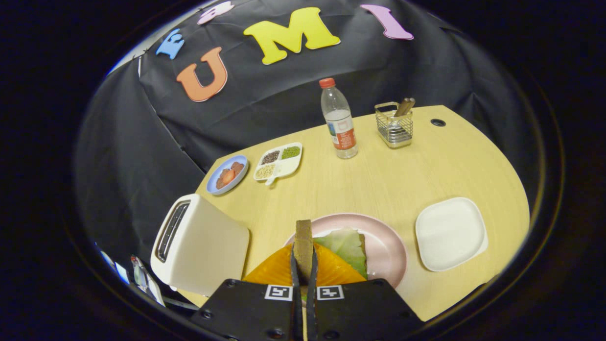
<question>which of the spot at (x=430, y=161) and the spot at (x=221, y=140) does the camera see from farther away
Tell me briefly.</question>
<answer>I'd go with the spot at (x=221, y=140).</answer>
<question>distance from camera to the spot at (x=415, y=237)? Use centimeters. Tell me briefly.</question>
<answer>18.8 cm, roughly.</answer>
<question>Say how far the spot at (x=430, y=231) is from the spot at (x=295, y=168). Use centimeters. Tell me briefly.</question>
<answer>They're about 37.0 cm apart.</answer>
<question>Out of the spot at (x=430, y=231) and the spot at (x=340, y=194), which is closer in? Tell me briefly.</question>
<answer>The closer one is the spot at (x=430, y=231).</answer>
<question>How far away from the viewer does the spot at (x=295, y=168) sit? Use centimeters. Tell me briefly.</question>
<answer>About 43.7 cm from the camera.</answer>
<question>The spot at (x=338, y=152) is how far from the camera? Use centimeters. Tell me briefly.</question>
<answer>Maybe 40.7 cm.</answer>
